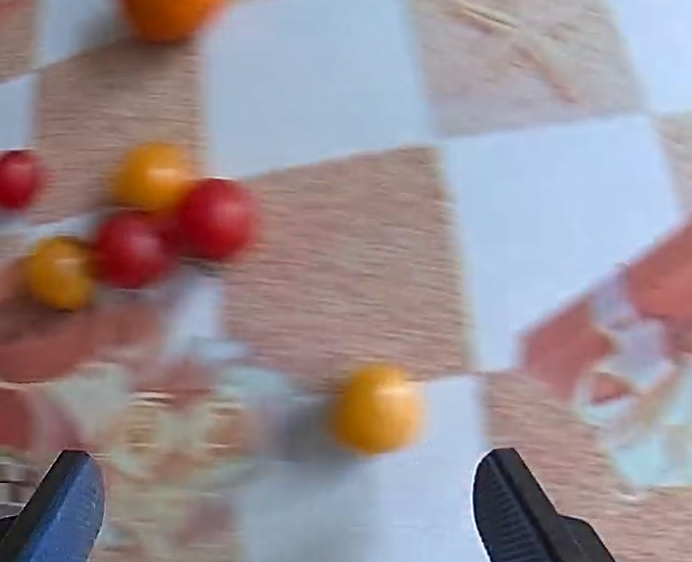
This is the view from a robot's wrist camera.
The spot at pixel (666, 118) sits 15.9 cm from the camera.
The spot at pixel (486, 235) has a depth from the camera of 15.9 cm.
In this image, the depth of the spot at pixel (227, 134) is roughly 17.6 cm.
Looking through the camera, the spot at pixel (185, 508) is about 15.5 cm away.
